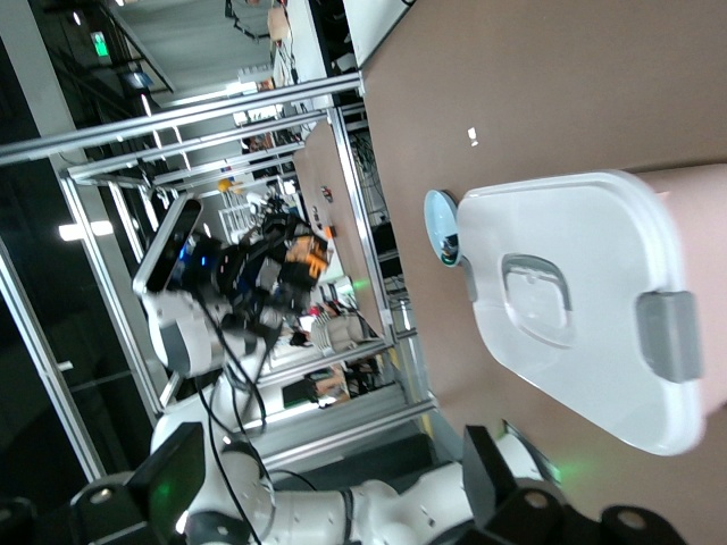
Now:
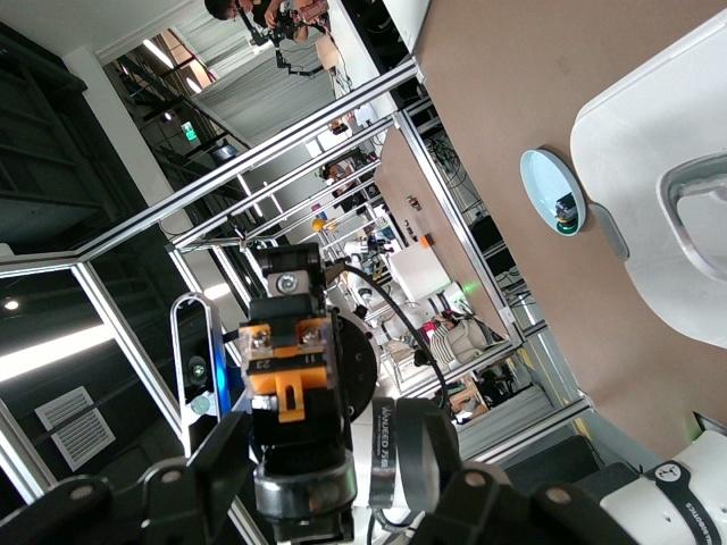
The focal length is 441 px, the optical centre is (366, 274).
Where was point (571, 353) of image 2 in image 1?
[430, 360]
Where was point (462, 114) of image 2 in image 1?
[389, 137]
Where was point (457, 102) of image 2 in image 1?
[387, 126]
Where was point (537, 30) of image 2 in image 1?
[461, 103]
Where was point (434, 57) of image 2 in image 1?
[378, 79]
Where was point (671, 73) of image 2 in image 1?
[517, 198]
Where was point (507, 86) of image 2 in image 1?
[429, 133]
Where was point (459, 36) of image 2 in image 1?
[402, 76]
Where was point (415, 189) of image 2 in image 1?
[331, 181]
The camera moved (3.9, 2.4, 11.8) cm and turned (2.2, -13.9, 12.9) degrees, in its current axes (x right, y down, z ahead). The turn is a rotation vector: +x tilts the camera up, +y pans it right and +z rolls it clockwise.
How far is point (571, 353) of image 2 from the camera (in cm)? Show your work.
In image 1: (430, 360)
Lens distortion: small
Without the rotation = (430, 360) rotated by (-2.2, 13.9, -12.9) degrees = (567, 354)
Shift in x = 567 − 571 = -4 px, too small to triangulate
Depth by eye ≈ 127.9 cm
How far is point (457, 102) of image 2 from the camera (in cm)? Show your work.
In image 1: (387, 126)
Lens distortion: small
Without the rotation = (387, 126) rotated by (-2.2, 13.9, -12.9) degrees = (463, 127)
Shift in y = 127 − 102 = 25 px
Pixels from centre = 127 − 274 = -147 px
Depth = (focal length × move down − pixels from centre × move ahead) ÷ shift = (441 × 2.4 − (-147) × 11.8) ÷ 25 = (1058.4 − (-1734.6)) ÷ 25 = 2793 ÷ 25 = 111.7 cm
